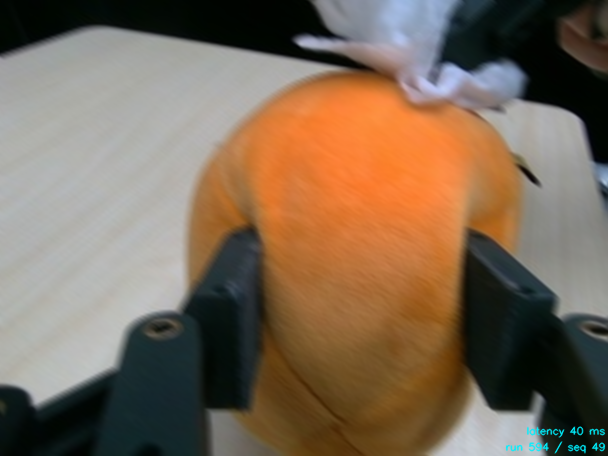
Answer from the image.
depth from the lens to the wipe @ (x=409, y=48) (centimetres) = 11.2
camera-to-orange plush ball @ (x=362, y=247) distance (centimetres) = 8.1
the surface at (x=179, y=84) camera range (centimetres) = 41.3
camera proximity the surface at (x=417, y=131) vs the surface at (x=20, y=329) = surface at (x=417, y=131)
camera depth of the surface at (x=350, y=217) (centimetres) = 8.2
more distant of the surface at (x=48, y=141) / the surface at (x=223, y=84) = surface at (x=223, y=84)
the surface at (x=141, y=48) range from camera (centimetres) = 49.1
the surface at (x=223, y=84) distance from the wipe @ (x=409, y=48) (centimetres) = 33.6
